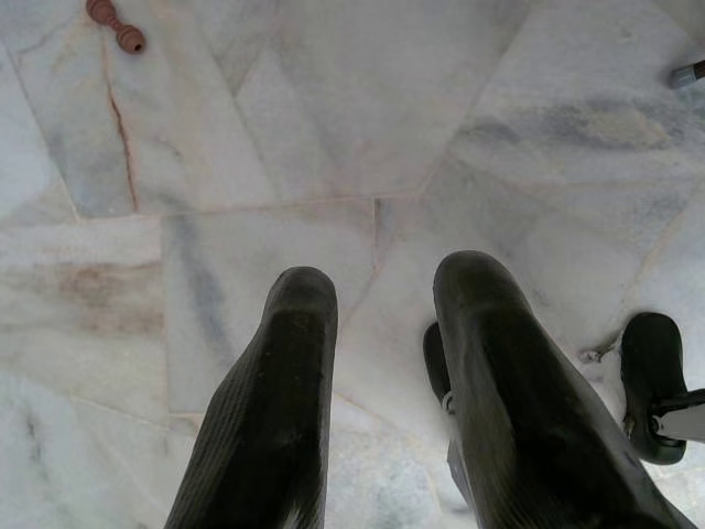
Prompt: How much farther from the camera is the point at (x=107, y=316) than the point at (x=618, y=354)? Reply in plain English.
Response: Roughly 10.6 centimeters farther from the camera.

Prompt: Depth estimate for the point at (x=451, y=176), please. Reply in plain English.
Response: Depth: 63.3 centimeters.

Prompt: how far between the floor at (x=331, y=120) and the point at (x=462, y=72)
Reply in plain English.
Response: Roughly 20.0 centimeters in a straight line.

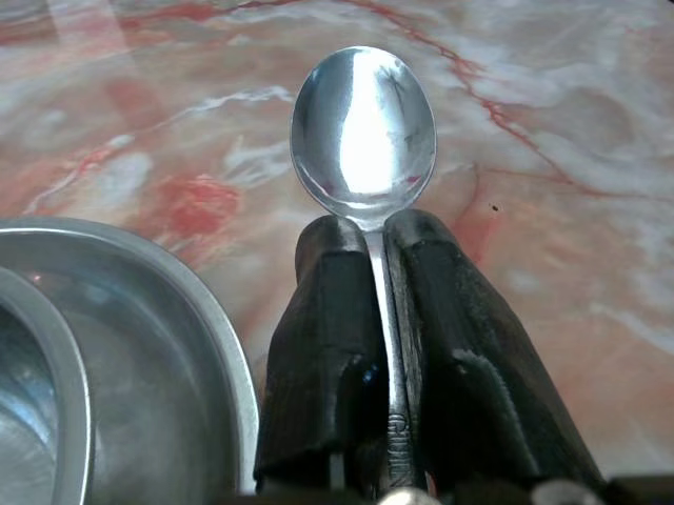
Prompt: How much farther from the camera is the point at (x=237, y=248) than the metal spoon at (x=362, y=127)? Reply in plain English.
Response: Roughly 5.7 centimeters farther from the camera.

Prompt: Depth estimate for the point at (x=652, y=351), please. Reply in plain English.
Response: Depth: 13.7 centimeters.

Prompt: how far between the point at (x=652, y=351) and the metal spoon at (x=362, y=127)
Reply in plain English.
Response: Roughly 11.7 centimeters in a straight line.

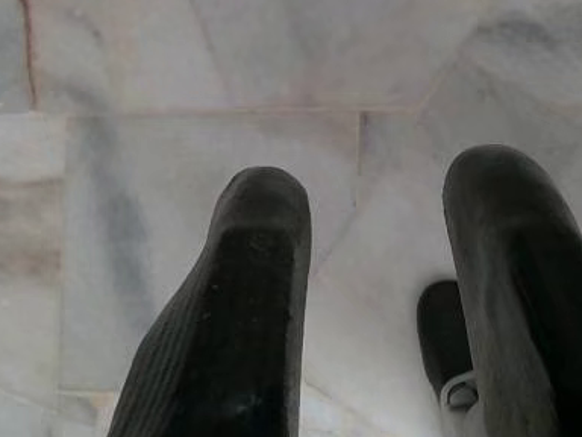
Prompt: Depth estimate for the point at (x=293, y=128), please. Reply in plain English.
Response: Depth: 66.2 centimeters.

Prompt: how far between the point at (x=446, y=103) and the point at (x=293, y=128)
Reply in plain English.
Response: Roughly 16.5 centimeters in a straight line.

